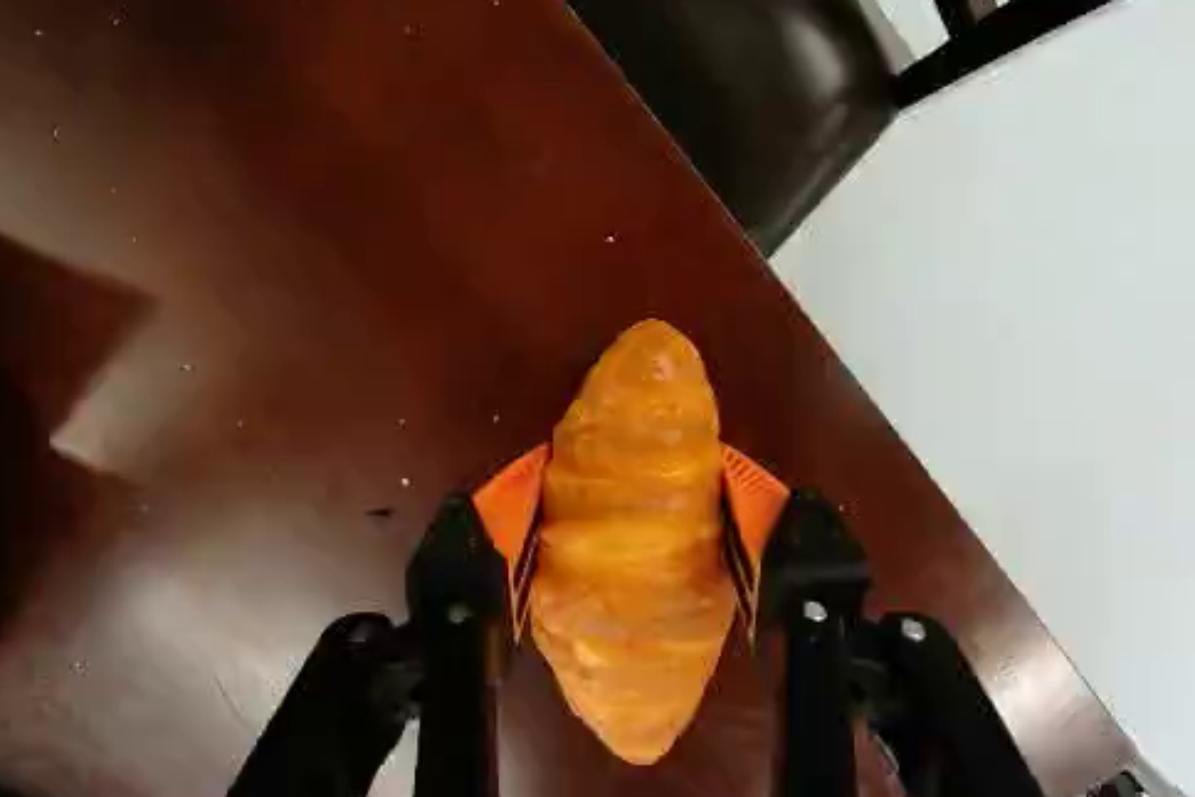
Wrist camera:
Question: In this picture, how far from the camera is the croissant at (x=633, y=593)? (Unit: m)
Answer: 0.159 metres from the camera.

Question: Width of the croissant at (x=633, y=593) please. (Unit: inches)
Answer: Roughly 1.9 inches.

